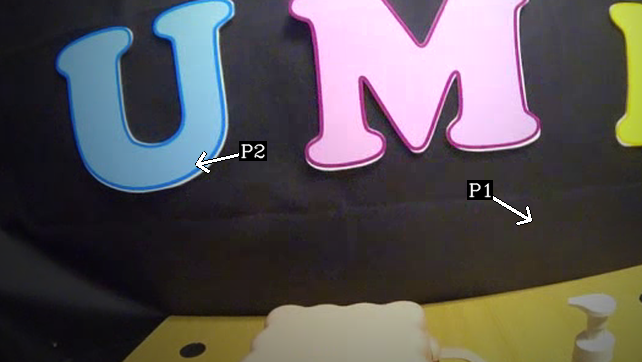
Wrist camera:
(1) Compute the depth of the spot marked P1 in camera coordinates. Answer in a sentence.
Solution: The spot marked P1 lies at roughly 588 millimeters from the camera.
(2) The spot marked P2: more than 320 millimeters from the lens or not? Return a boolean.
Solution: True
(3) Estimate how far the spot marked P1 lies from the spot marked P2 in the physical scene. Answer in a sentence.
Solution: The vector from the spot marked P2 to the spot marked P1 has a length of 560 millimeters.
